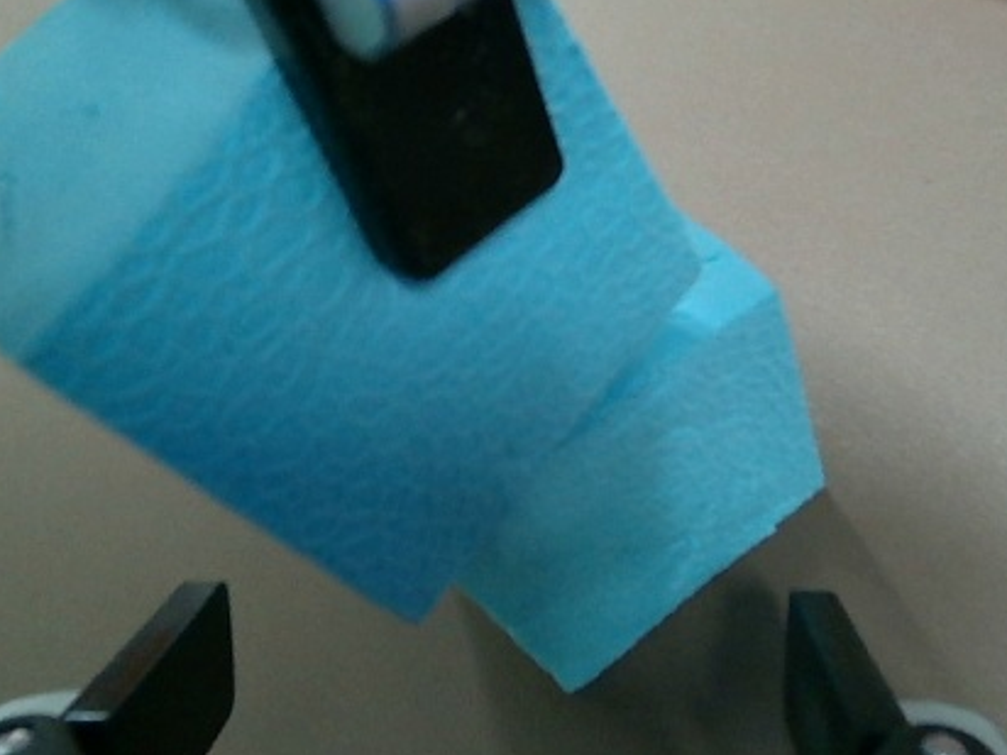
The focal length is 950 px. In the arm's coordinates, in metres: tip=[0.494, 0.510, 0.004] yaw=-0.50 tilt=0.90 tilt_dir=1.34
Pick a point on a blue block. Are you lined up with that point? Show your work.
Blue block: at (120, 199)
Going straight down, the gripper lands at: (518, 609)
Offset right in the picture ≈ 0.001 m
Offset up in the picture ≈ -0.003 m
Picture right, in the arm's axes = (cos(yaw), sin(yaw)) = (cos(-0.50), sin(-0.50)) = (0.878, -0.479)
Picture up, in the arm's axes = (-sin(yaw), cos(yaw)) = (0.479, 0.878)
Move = offset right * picture right + offset up * picture up = 0.001 * (0.878, -0.479) + (-0.003) * (0.479, 0.878) = (-0.001, -0.003) m
New position = tip + move = (0.494, 0.510) + (-0.001, -0.003) = (0.493, 0.507) m
Distance to move = sqrt((-0.001)^2 + (-0.003)^2) = 0.003 m
Lined up (within 0.02 m)? 0.003 < 0.02, so yes
